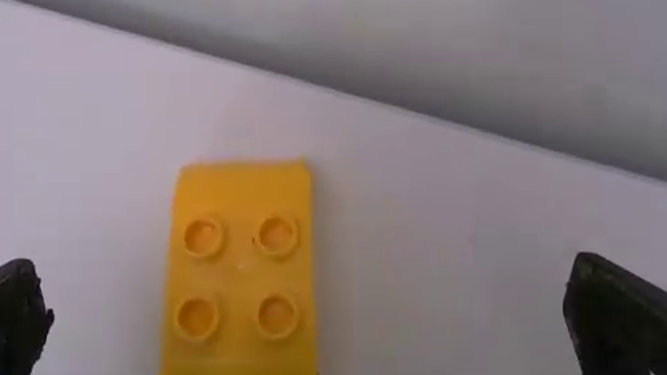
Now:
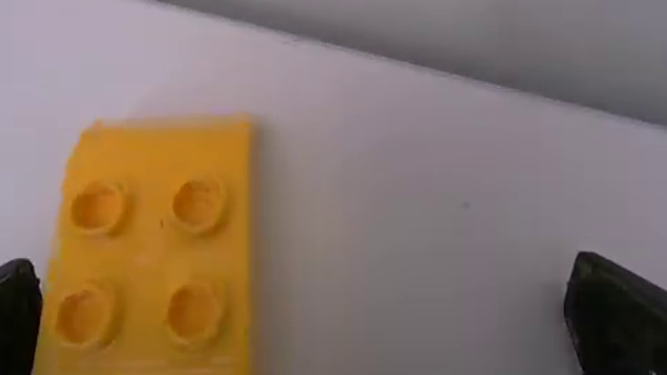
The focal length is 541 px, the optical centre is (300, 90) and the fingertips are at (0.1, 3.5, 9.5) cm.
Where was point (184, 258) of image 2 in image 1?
[268, 275]
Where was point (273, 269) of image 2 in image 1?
[325, 283]
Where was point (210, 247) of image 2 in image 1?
[286, 267]
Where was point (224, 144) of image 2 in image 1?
[294, 187]
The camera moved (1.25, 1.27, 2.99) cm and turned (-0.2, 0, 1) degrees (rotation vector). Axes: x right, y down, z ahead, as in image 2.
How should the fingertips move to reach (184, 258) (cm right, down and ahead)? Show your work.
Same point in image 1: (268, 275)
Lens distortion: small
Without the rotation = (268, 275) rotated by (0.2, 0, -1) degrees = (271, 273)
Parallax in x = 271 − 184 = 87 px
Pixels from centre = 271 − 300 = -29 px
Depth = (focal length × move right − pixels from centre × move ahead) / parallax = (541 × 1.25 − (-29) × 2.99) / 87 = (676.25 − (-86.71)) / 87 = 762.96 / 87 = 8.8 cm
Right of the camera = (x − centre x) × depth / focal length = (184 − 300) × 8.8 / 541 = -1.9 cm
Down from the camera = (y − centre y) × depth / focal length = (258 − 90) × 8.8 / 541 = 2.7 cm
From the fingertips = (right, down, depth) − fingertips = (-1.9, 2.7, 8.8) − (0.1, 3.5, 9.5) = (-2.0, -0.8, -0.7) cm
Between the fingers? yes
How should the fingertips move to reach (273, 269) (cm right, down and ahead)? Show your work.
Same point in image 1: (325, 283)
Lens distortion: small
Without the rotation = (325, 283) rotated by (0.2, 0, -1) degrees = (328, 280)
Parallax in x = 328 − 273 = 55 px
Pixels from centre = 328 − 300 = 28 px
Depth = (focal length × move right − pixels from centre × move ahead) / parallax = (541 × 1.25 − 28 × 2.99) / 55 = (676.25 − 83.72) / 55 = 592.53 / 55 = 10.8 cm
Right of the camera = (x − centre x) × depth / focal length = (273 − 300) × 10.8 / 541 = -0.5 cm
Down from the camera = (y − centre y) × depth / focal length = (269 − 90) × 10.8 / 541 = 3.6 cm
From the fingertips = (right, down, depth) − fingertips = (-0.5, 3.6, 10.8) − (0.1, 3.5, 9.5) = (-0.6, 0.1, 1.3) cm
Between the fingers? maybe
